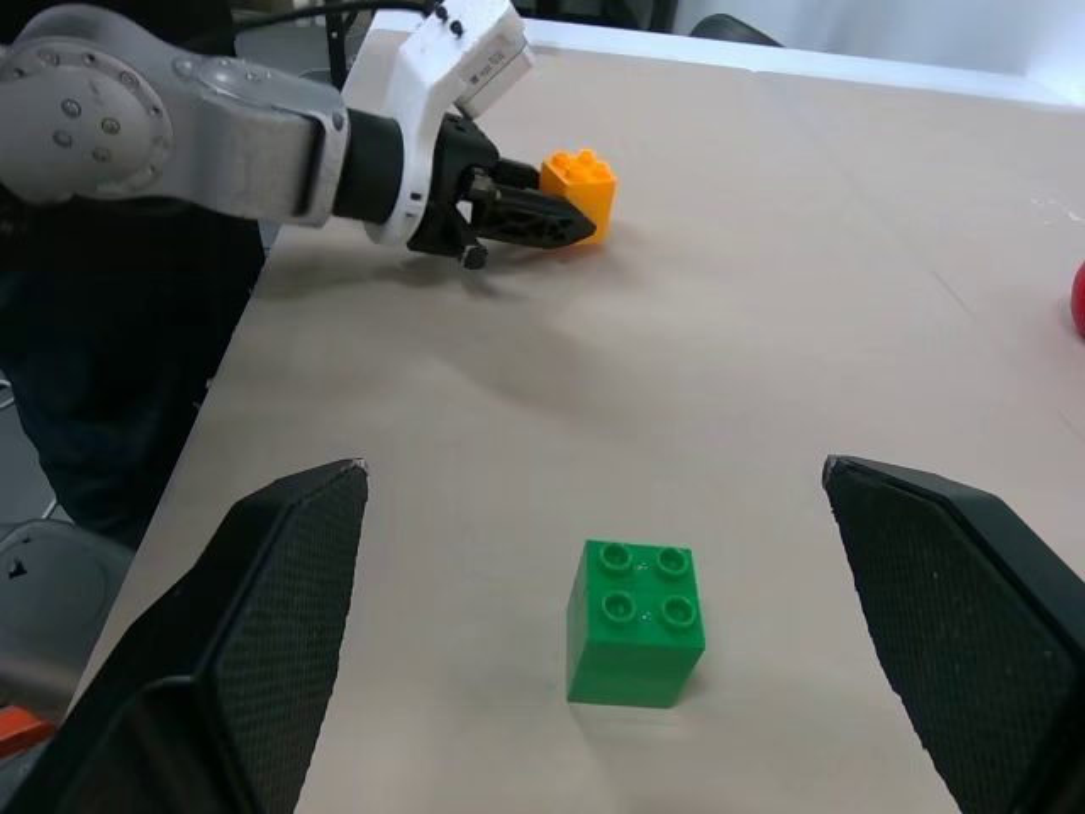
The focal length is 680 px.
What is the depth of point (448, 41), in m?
0.28
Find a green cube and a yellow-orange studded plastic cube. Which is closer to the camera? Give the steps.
Green cube: pixel (634, 631), depth ~ 16.9 cm
Yellow-orange studded plastic cube: pixel (582, 178), depth ~ 34.9 cm
Comparison: 16.9 < 34.9
Closer: green cube
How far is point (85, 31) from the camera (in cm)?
21.7
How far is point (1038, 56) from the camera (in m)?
0.80
